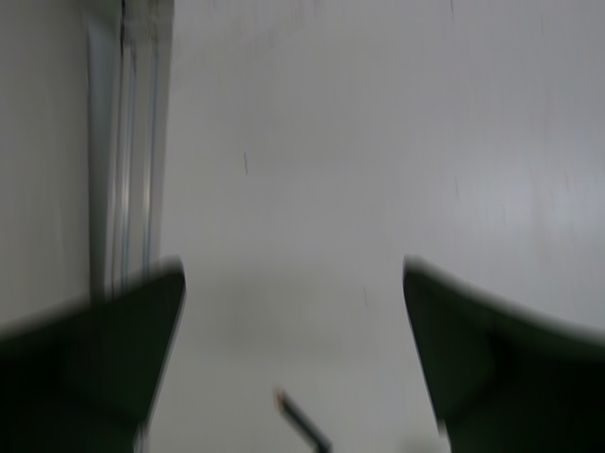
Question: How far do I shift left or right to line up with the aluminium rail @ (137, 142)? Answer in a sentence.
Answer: The horizontal offset in the image from the tool tip to the aluminium rail @ (137, 142) is 7.5 inches left.

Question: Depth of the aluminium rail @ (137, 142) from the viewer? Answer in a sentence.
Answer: The estimated depth of the aluminium rail @ (137, 142) from the camera is 17.0 inches.

